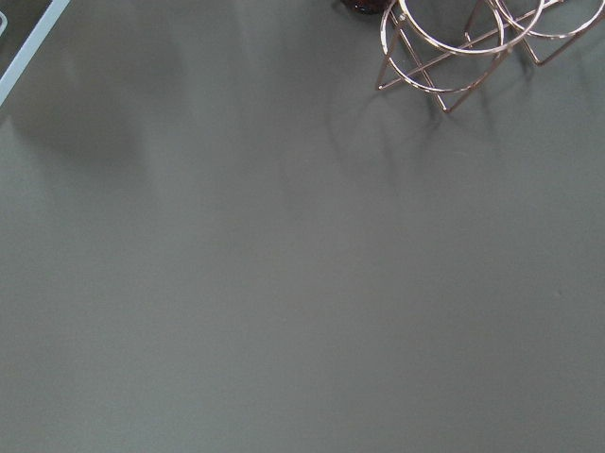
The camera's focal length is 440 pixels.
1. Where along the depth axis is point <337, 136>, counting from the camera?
368 millimeters
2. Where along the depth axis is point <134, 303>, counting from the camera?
360 millimeters
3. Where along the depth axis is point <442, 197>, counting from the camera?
364 millimeters
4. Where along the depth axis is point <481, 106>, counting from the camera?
370 millimeters
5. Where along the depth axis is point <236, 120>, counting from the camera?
370 millimeters
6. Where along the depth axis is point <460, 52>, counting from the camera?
247 millimeters
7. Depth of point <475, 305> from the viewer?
358 millimeters
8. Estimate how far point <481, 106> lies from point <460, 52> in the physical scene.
138 millimeters
